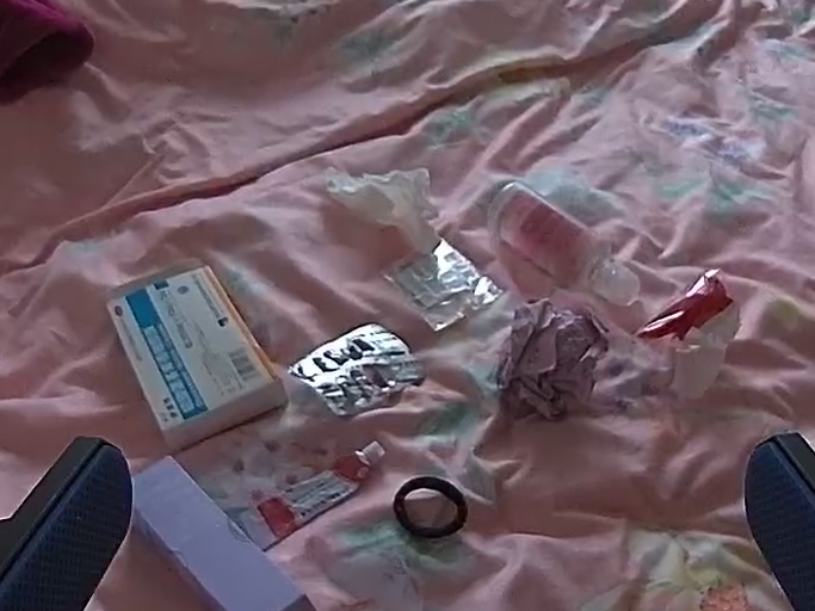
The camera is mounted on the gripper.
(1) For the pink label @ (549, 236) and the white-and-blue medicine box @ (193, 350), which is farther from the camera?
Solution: The pink label is further away.
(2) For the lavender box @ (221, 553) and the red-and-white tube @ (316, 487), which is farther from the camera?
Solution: The red-and-white tube is further away.
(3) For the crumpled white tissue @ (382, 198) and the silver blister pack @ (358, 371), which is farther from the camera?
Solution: The crumpled white tissue is further away.
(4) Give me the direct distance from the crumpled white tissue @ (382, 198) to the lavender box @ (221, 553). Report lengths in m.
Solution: Around 0.281 m.
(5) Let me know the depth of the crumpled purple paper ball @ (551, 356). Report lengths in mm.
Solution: Roughly 382 mm.
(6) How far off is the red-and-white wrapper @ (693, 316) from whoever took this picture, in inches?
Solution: I'd say 16.0 in.
